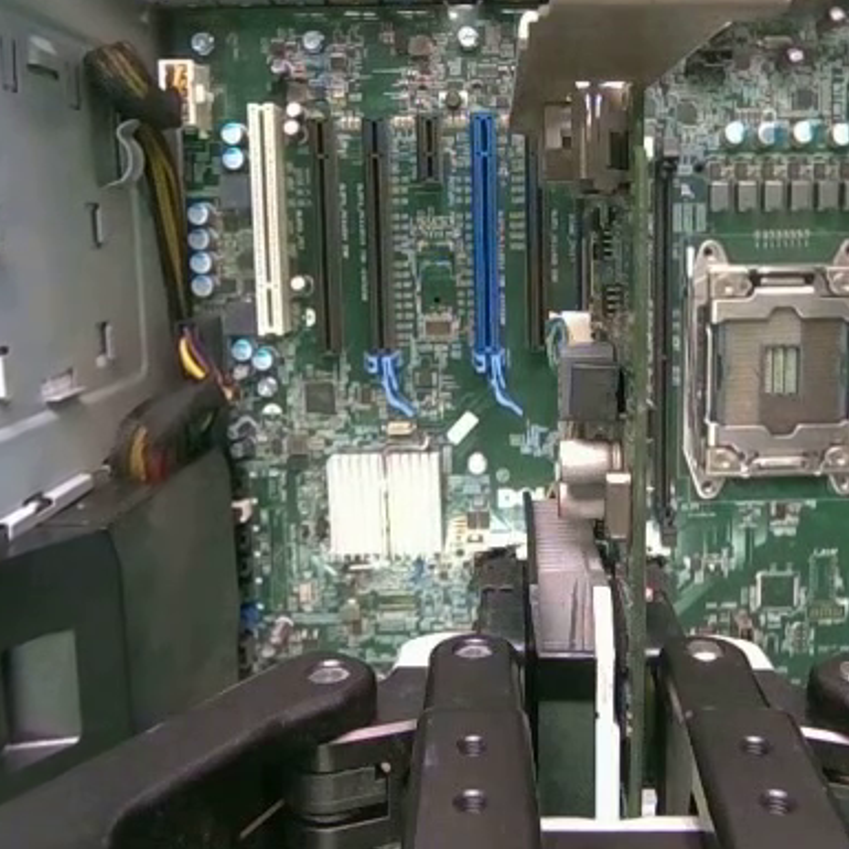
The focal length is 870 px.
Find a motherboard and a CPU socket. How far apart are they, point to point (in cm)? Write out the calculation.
Motherboard: at (398, 265), depth ≈ 33.7 cm
CPU socket: at (779, 349), depth ≈ 34.2 cm
Gap across the image ≈ 15.3 cm
Depth gap = 34.2 - 33.7 = 0.5 cm
Total distance = √(gap across the image² + depth gap²) = √(15.3² + 0.5²) = 15.3 cm
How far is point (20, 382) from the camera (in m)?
0.231
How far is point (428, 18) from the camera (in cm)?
32.7
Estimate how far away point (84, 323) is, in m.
0.268
